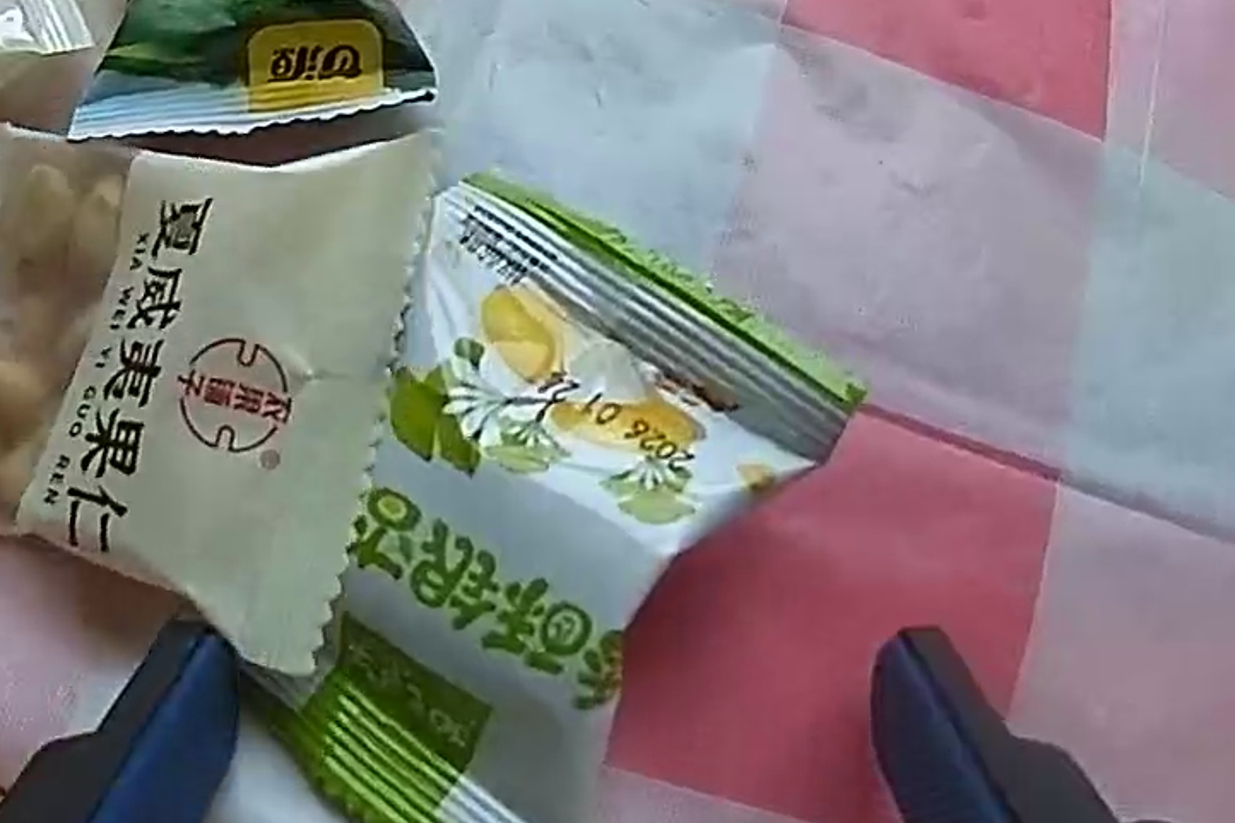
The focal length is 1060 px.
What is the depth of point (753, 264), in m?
0.14
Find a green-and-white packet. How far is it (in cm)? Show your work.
Pixel: (592, 404)
Edge pixels: (340, 806), (670, 264)
Apparent span = √((670 − 340)² + (806 − 264)²) = 635 px
Physical span ≈ 7.5 cm
Depth = focal length × physical span ÷ apparent span = 1060 × 7.5 ÷ 635 = 12.5 cm
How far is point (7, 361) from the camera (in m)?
0.13
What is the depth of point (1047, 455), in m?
0.14
